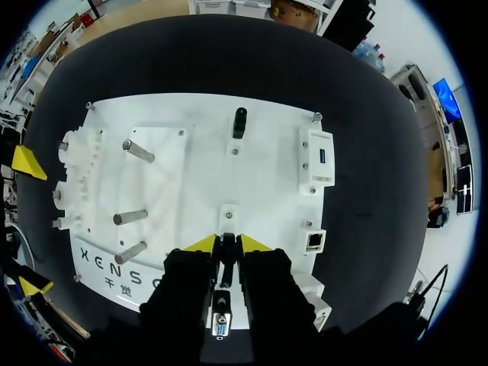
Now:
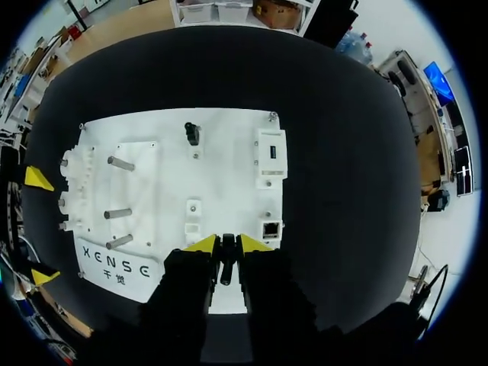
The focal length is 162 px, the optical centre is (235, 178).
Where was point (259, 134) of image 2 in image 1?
[309, 135]
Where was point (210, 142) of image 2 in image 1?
[250, 137]
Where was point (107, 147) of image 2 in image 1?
[120, 131]
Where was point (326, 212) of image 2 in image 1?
[356, 222]
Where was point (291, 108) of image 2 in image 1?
[330, 112]
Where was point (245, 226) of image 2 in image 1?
[285, 237]
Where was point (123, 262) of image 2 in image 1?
[132, 272]
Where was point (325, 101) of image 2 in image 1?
[358, 108]
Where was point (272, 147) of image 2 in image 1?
[322, 150]
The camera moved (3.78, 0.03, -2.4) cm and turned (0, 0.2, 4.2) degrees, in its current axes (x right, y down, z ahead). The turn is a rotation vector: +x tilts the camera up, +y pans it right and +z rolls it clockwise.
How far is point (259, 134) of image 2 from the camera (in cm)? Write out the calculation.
Match in image 1: (309, 135)
Lens distortion: too large to triangulate
Estimated depth ≈ 15.1 cm
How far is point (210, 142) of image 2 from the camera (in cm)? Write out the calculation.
Match in image 1: (250, 137)
Lens distortion: small
With the camera's turn undone = (250, 137) rotated by (0, -0.2, -4.2) degrees = (246, 136)
Parallax in x = 246 - 210 = 36 px
Pixels from centre = 246 - 235 = 11 px
Depth = (focal length × move right - pixels from centre × move ahead) / parallax = (162 × 3.78 - 11 × (-2.4)) / 36 = (612.36 - (-26.4)) / 36 = 638.76 / 36 = 17.7 cm
